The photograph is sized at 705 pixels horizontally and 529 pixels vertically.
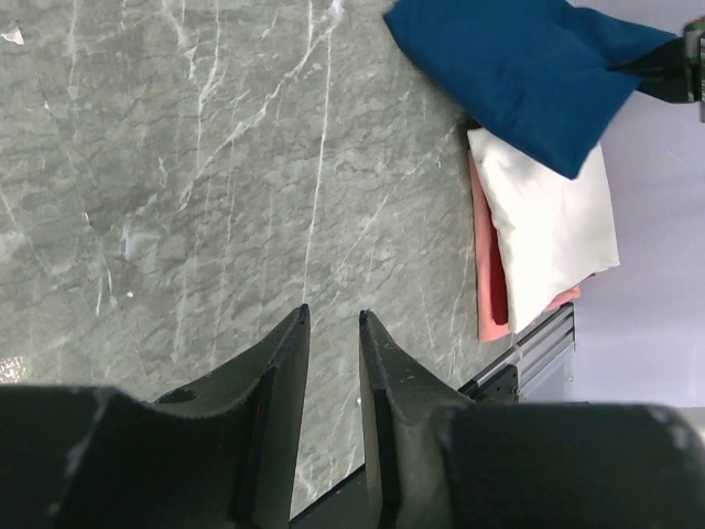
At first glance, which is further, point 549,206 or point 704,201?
point 704,201

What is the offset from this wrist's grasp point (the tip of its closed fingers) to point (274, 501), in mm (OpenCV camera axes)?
(-11, 36, -52)

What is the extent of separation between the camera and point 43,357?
261mm

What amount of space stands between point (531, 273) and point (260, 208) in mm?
312

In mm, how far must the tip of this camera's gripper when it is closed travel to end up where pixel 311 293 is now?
235

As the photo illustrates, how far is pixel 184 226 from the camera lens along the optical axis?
12.00 inches

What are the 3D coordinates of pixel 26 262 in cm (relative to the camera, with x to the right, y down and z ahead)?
(-19.0, -0.3, 25.0)

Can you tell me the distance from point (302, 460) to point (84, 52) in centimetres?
35.9

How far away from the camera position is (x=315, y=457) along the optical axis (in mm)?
410

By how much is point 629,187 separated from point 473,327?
303 millimetres

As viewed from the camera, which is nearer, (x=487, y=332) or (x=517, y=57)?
(x=517, y=57)

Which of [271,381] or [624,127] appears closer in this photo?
[271,381]

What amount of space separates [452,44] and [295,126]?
0.186 m

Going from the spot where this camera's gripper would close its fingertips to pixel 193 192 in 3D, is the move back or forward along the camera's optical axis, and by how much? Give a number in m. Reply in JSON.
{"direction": "forward", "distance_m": 0.157}

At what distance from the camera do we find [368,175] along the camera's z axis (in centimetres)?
40.5

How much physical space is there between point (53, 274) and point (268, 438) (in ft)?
0.784

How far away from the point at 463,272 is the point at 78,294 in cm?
39.5

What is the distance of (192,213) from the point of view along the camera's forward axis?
1.008ft

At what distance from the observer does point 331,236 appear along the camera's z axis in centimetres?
38.7

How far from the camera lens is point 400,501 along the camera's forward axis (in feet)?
0.198

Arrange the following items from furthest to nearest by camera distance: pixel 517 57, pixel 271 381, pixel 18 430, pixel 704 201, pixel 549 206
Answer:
pixel 704 201 > pixel 549 206 > pixel 517 57 > pixel 271 381 > pixel 18 430

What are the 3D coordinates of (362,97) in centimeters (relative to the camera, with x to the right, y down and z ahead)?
(1.1, -15.4, 39.0)

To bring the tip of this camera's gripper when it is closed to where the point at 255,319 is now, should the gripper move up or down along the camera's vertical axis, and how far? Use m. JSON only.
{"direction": "down", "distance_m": 0.024}

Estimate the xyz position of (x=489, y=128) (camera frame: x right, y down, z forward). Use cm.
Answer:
(13.6, -13.6, 42.0)

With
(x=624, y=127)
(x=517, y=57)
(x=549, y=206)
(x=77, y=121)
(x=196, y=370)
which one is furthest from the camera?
(x=624, y=127)

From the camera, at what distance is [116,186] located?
0.900ft

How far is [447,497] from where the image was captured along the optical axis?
0.036 metres
